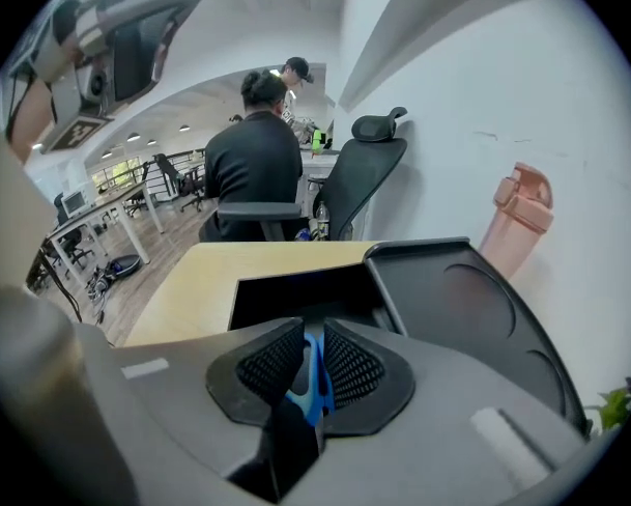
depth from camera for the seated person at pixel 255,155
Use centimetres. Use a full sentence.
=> Along the camera's viewing axis, the seated person at pixel 255,155 is 45.6 centimetres out.
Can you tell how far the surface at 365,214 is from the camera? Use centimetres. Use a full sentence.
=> The distance between the lens and the surface at 365,214 is 106.4 centimetres.
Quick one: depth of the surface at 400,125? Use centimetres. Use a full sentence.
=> Looking through the camera, the surface at 400,125 is about 54.8 centimetres away.
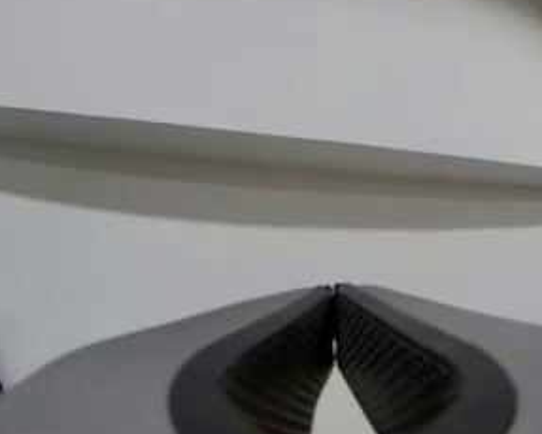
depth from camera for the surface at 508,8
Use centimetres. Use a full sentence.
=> Along the camera's viewing axis, the surface at 508,8 is 98.8 centimetres out.
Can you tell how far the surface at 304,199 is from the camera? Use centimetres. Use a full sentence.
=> The distance between the lens and the surface at 304,199 is 68.5 centimetres.
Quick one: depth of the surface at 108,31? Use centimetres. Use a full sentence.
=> Looking through the camera, the surface at 108,31 is about 59.8 centimetres away.
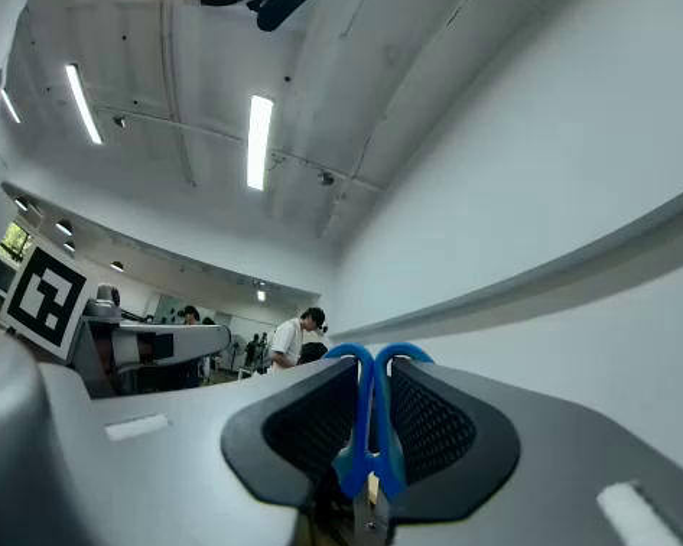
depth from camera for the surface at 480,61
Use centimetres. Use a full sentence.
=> Along the camera's viewing axis, the surface at 480,61 is 94.2 centimetres out.
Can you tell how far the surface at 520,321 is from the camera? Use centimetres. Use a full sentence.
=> The distance between the lens and the surface at 520,321 is 71.7 centimetres.
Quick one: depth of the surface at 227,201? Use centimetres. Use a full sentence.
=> Looking through the camera, the surface at 227,201 is about 345.7 centimetres away.
